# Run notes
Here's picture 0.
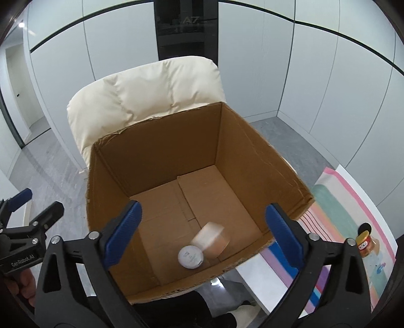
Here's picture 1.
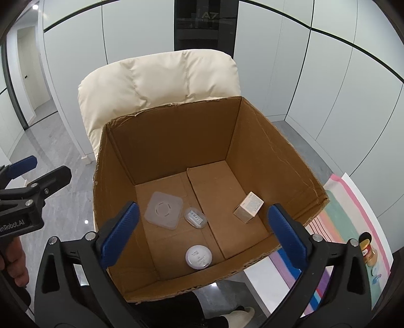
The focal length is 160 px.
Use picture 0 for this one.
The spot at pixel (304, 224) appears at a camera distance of 300 millimeters.
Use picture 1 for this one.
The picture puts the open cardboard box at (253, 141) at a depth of 328 millimeters.
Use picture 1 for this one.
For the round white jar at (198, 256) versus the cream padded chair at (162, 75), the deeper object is the cream padded chair.
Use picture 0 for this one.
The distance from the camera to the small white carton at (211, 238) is 313 millimeters.
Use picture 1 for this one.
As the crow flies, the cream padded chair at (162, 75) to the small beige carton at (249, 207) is 423 millimeters.
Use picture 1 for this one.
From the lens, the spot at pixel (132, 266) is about 168 millimeters away.
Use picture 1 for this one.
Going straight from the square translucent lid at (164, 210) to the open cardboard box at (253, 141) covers 249 millimeters.
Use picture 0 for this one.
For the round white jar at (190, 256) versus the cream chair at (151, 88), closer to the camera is the round white jar.
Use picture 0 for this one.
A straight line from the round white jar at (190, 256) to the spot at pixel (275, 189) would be 226 millimeters long.
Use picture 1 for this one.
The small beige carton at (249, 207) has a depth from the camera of 323 millimeters.
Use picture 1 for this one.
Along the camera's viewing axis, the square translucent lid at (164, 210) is 330 millimeters out.
